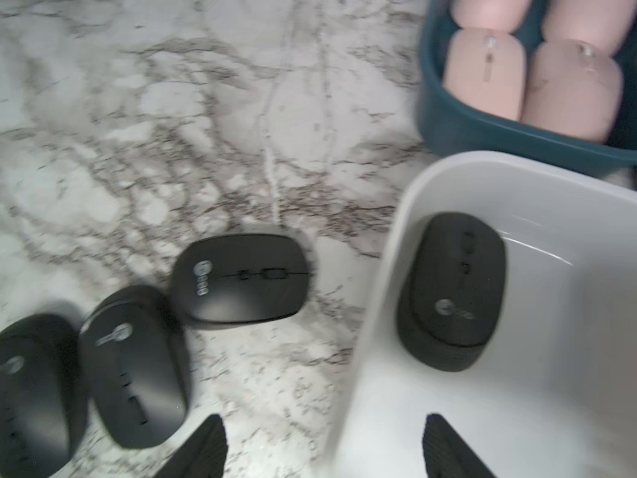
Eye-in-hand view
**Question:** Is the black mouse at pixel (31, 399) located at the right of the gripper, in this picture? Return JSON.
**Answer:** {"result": false}

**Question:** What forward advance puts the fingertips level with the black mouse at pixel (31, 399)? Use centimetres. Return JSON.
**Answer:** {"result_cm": 7.0}

